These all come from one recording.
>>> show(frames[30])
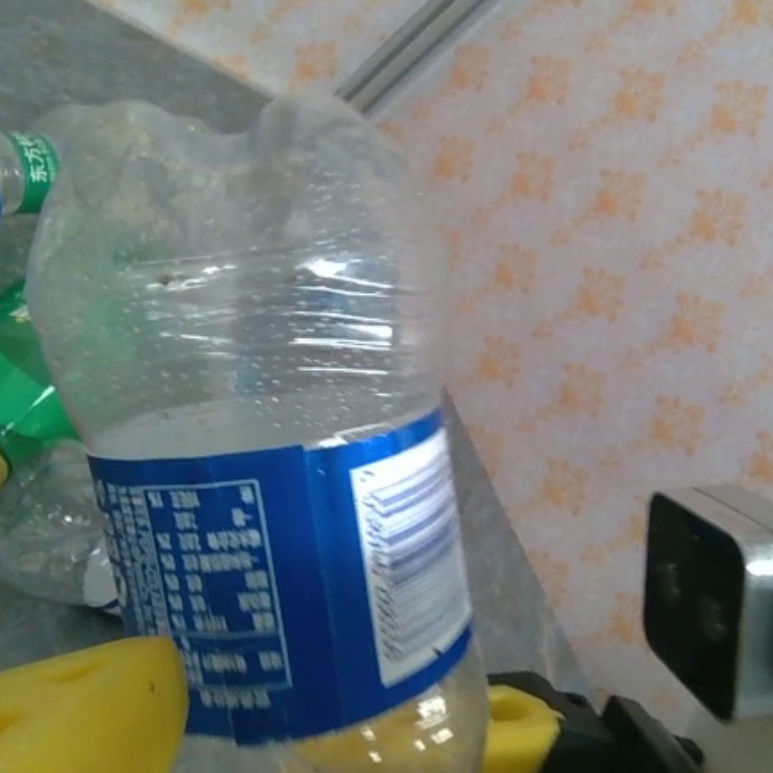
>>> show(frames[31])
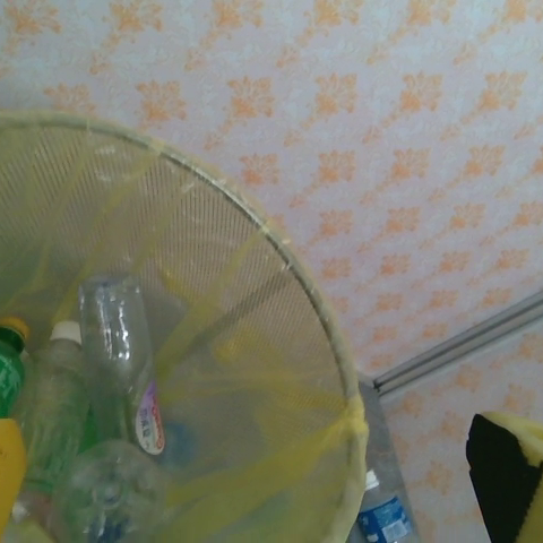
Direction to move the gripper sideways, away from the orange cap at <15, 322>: right.
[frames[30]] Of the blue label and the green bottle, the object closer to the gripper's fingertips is the blue label.
